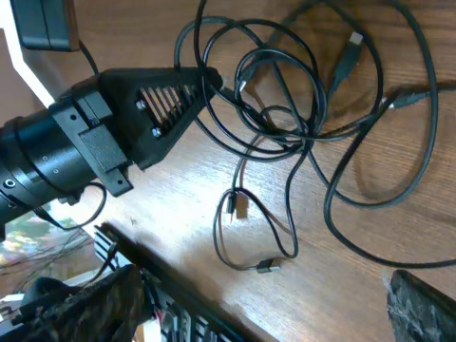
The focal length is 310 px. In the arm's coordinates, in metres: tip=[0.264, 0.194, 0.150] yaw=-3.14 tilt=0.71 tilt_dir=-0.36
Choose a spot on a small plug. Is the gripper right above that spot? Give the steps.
Small plug: at (269, 265)
Going straight down, the gripper lands at: (411, 187)
Error right in the image ≈ -0.128 m
Error up in the image ≈ -0.105 m
Image right, in the arm's axes = (cos(yaw), sin(yaw)) = (cos(-3.14), sin(-3.14)) = (-1.000, -0.002)
Image up, in the arm's axes = (-sin(yaw), cos(yaw)) = (0.002, -1.000)
Move = error right × image right + error up × image up = -0.128 × (-1.000, -0.002) + (-0.105) × (0.002, -1.000) = (0.128, 0.105) m
New position = tip + move = (0.264, 0.194) + (0.128, 0.105) = (0.392, 0.299) m
Distance to move = √(0.128² + 0.105²) = 0.166 m
Lined up (within 0.02 m)? 0.166 ≥ 0.02, so no
